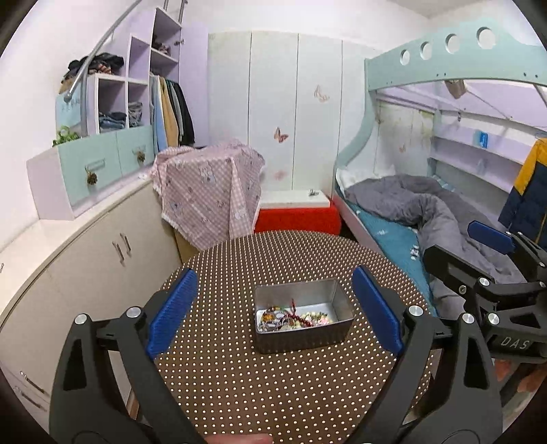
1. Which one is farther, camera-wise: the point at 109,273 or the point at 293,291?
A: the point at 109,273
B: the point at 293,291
A
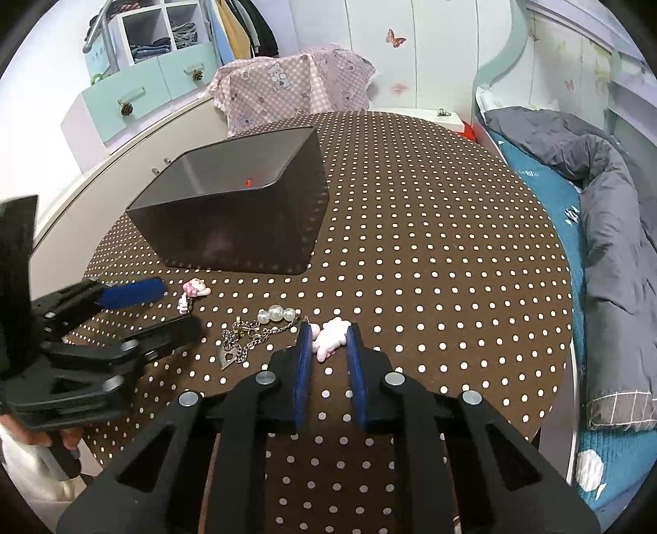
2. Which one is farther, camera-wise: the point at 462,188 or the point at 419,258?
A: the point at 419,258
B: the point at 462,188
B
